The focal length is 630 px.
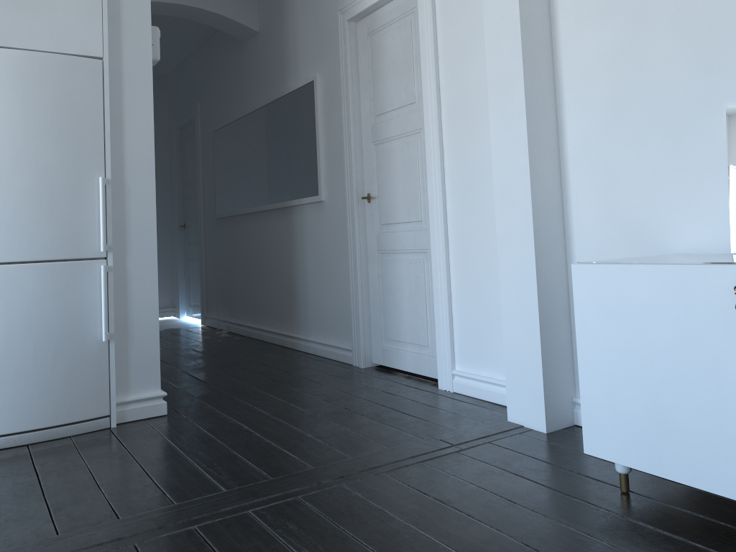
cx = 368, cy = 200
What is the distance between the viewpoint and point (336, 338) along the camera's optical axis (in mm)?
4533

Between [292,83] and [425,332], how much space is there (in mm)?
2408

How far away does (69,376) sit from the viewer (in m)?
2.94

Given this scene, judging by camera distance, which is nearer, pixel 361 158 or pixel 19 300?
pixel 19 300

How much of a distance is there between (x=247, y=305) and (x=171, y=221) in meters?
2.66

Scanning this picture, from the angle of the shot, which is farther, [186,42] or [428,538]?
[186,42]

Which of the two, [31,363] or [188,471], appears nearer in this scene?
[188,471]

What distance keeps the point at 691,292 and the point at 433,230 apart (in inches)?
73.9

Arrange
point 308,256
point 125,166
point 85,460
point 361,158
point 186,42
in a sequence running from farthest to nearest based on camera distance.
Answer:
point 186,42 > point 308,256 > point 361,158 > point 125,166 > point 85,460

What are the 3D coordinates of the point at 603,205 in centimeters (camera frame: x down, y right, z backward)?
(2, 98, -264)

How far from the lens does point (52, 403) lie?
2894 millimetres

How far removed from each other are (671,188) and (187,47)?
5.92 meters

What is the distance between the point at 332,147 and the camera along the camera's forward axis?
4.57 m

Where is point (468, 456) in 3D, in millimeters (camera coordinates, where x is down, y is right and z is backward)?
(980, 383, -2420)

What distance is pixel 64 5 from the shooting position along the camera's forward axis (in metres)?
3.08

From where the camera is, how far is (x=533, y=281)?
2700 millimetres

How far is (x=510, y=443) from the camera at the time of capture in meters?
2.55

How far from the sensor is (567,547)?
1.69 metres

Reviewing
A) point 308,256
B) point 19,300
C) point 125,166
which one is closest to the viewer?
point 19,300

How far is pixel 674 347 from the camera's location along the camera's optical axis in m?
1.79

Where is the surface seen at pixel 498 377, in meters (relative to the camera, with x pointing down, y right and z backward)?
(0.89, 0.65, -3.16)

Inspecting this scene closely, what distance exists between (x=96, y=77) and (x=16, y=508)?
193 centimetres

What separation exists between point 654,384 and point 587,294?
0.33 meters
